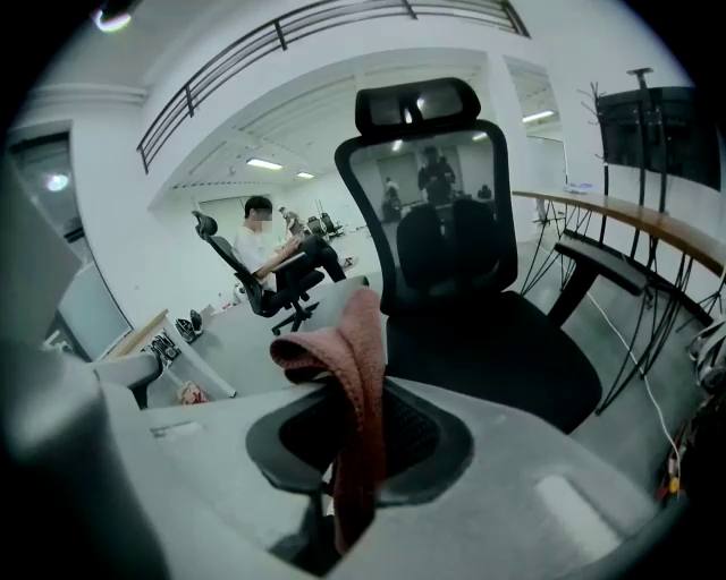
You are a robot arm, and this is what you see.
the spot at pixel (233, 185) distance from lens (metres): 3.391
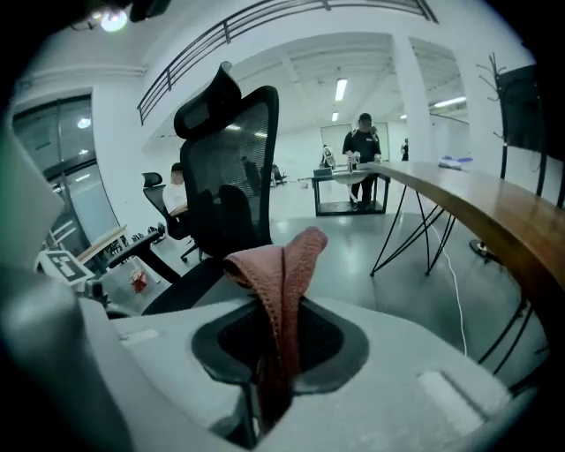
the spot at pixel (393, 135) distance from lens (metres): 3.897
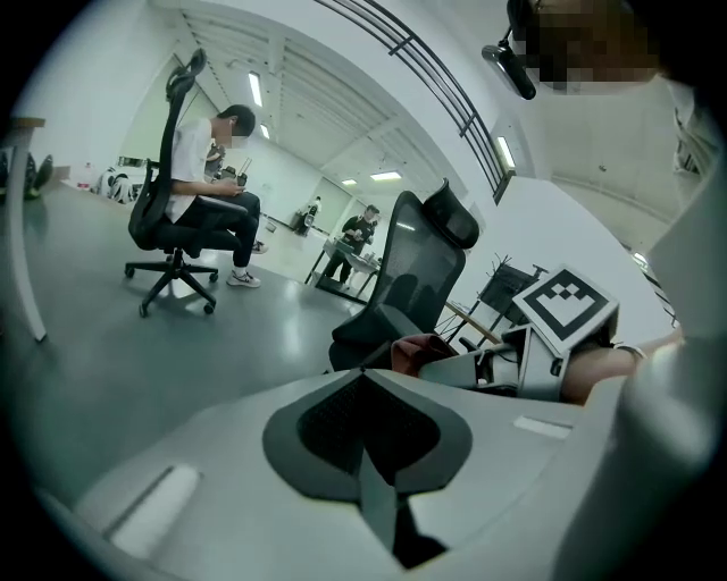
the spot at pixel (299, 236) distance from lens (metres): 5.439
